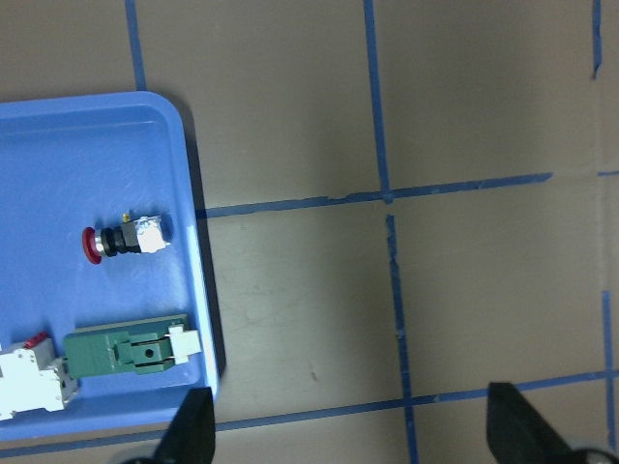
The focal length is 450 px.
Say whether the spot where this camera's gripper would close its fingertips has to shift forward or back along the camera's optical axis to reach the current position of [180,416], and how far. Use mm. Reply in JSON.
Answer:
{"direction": "back", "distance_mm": 35}

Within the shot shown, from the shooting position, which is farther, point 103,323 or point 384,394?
point 384,394

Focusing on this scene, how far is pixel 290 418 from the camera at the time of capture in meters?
0.503

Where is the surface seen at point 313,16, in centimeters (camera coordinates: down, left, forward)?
(-21.8, 0.0, 45.4)

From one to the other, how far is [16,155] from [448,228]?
1.486 ft

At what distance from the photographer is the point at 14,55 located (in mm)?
439

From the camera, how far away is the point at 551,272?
503 mm

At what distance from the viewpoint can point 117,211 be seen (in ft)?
1.514

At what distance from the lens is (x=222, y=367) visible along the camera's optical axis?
1.609ft

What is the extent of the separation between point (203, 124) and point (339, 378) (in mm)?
312

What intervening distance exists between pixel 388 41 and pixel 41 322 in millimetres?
466

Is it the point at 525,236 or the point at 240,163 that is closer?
the point at 240,163

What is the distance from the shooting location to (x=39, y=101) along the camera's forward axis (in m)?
0.419

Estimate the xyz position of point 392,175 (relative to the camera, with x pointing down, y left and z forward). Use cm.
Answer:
(-6.0, -8.4, 47.8)

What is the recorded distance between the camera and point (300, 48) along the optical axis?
45.6 cm

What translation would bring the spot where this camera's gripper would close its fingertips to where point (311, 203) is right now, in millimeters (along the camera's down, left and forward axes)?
(-88, 14, 315)

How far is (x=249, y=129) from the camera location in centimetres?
46.2

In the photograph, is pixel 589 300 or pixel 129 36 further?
pixel 589 300

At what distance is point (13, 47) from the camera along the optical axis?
43.8 centimetres

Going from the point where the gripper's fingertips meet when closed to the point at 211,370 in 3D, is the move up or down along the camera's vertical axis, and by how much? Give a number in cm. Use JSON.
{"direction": "down", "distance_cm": 8.3}

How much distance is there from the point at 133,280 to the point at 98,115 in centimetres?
17.0

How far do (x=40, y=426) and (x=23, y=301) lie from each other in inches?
5.04

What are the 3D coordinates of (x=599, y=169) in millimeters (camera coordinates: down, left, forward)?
(-68, -316, 493)

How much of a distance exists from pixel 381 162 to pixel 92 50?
1.026ft

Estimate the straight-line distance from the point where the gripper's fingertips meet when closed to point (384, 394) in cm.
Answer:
37.5
